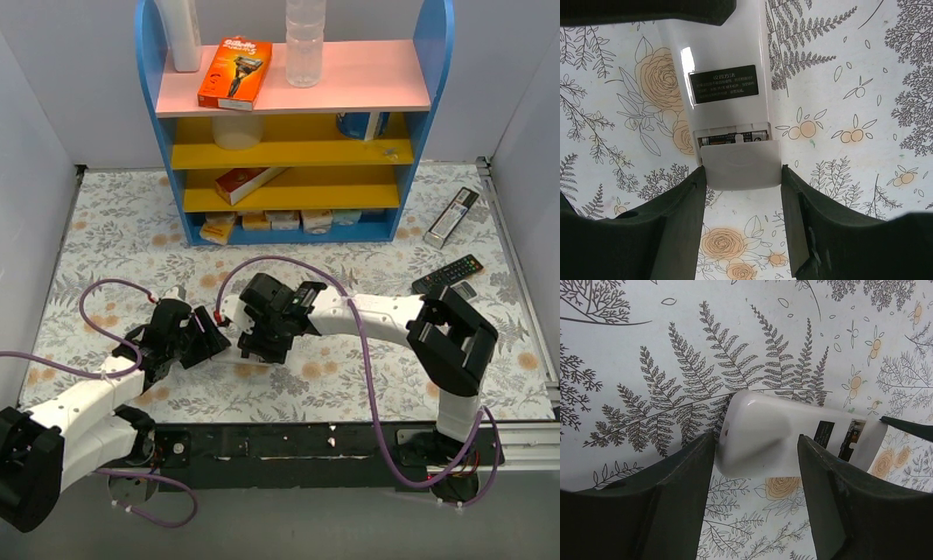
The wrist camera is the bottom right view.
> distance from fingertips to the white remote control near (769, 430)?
10 mm.
